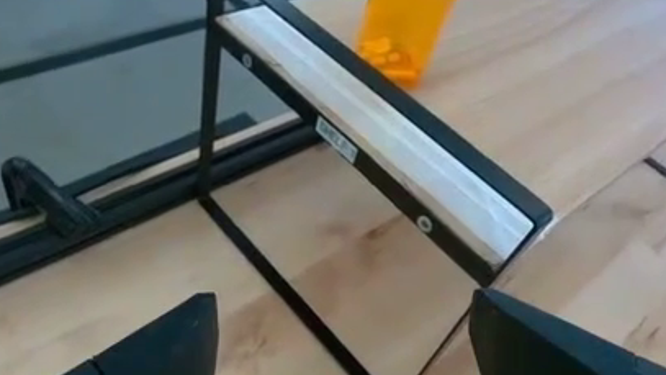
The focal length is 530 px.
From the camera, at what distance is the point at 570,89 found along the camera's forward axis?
1.053ft

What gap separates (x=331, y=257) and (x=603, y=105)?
0.640ft

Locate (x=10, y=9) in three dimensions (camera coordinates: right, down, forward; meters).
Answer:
(-1.201, -0.665, 1.921)

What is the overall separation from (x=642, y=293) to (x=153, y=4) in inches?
84.16

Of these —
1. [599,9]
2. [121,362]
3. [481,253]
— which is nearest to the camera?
[121,362]

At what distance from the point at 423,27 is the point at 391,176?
77 millimetres

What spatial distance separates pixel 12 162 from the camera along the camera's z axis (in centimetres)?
33.2

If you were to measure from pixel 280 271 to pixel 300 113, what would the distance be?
13.6cm

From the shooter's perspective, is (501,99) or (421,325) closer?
(501,99)

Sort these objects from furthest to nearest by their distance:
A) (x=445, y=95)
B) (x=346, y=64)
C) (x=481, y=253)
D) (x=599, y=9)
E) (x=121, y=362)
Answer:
(x=599, y=9) → (x=445, y=95) → (x=346, y=64) → (x=481, y=253) → (x=121, y=362)

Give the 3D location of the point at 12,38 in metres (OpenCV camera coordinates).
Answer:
(-1.125, -0.523, 1.804)

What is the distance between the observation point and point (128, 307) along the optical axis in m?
0.319

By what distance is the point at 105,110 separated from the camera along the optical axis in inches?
65.24

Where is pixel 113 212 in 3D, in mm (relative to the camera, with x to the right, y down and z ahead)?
(-148, 16, 347)

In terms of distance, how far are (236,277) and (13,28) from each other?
6.370 feet

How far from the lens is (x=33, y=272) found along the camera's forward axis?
0.320 meters

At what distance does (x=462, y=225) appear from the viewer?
0.215 meters

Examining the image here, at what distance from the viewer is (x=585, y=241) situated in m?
0.455

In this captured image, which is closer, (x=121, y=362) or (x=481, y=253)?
(x=121, y=362)

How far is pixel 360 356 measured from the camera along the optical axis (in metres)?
0.334

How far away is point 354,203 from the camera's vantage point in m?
0.426

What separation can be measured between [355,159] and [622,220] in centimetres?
34.3

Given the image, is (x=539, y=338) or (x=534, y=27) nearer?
(x=539, y=338)
